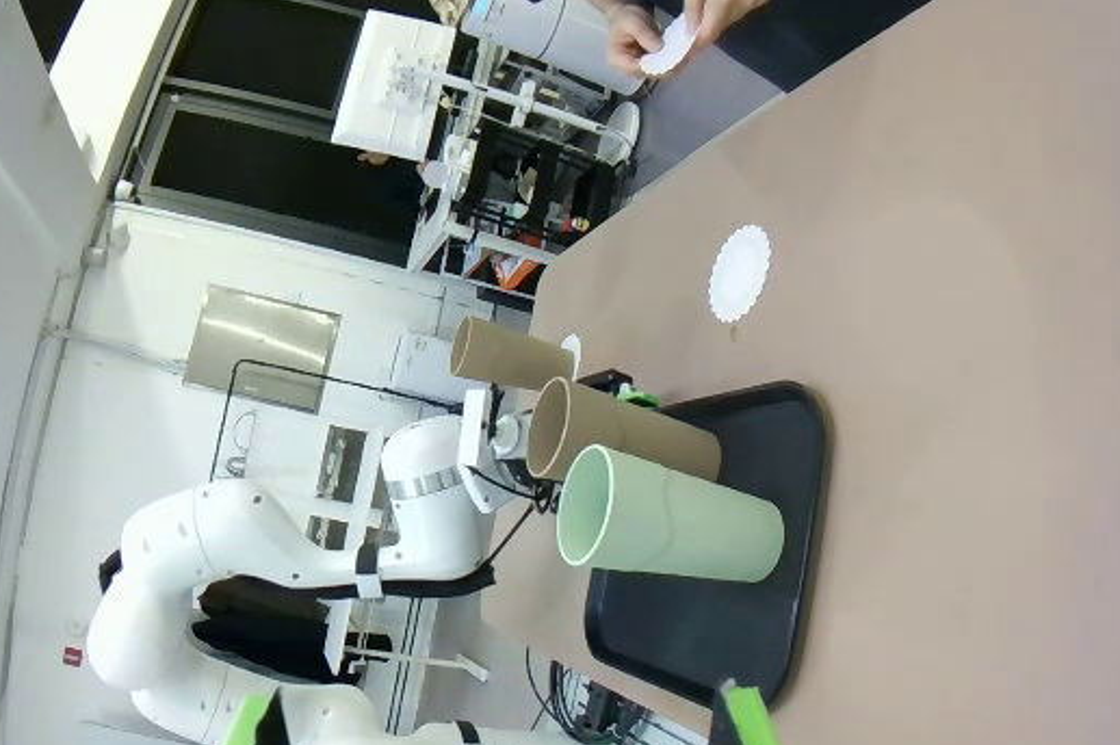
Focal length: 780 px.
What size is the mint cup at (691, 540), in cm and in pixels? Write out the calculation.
Physical size: about 17.2 cm
Edges: (562, 497), (772, 567)
Size in pixels = sqrt((772 - 562)^2 + (567 - 497)^2) = 221 px
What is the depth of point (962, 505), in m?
0.40
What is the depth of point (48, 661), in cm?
392.3
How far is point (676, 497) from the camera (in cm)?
52.8
